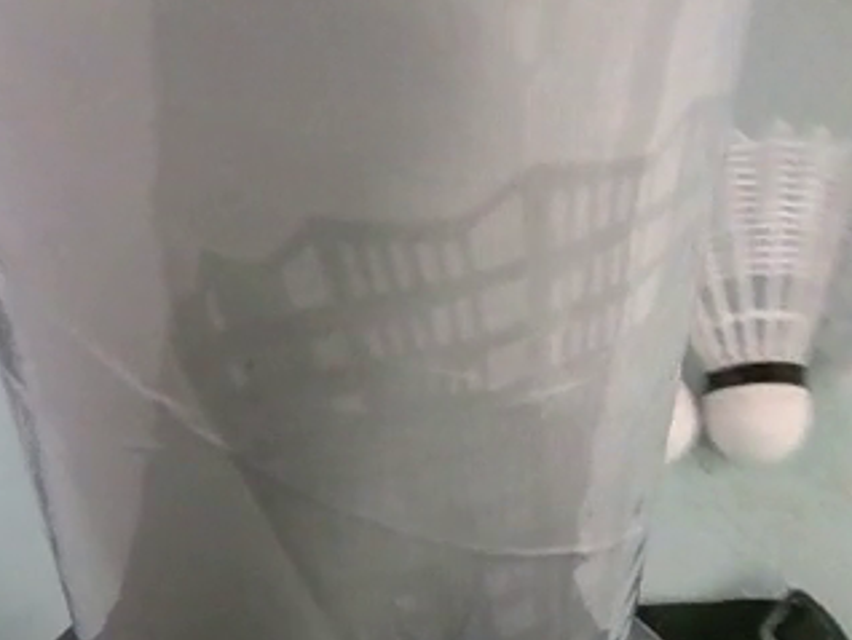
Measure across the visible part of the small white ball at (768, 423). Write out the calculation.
True size ≈ 2.6 cm
Edge pixels: (705, 423), (810, 423)
Size in pixels = 810 − 705 = 105 px
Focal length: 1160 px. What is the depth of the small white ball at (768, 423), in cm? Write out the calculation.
Distance = focal length × true size / size in pixels = 1160 × 2.6 / 105 = 28.7 cm
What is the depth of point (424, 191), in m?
0.07
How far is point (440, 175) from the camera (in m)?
0.07
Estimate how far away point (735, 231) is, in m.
0.29
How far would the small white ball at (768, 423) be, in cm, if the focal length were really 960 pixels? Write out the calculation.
Distance = focal length × true size / size in pixels = 960 × 2.6 / 105 = 23.8 cm
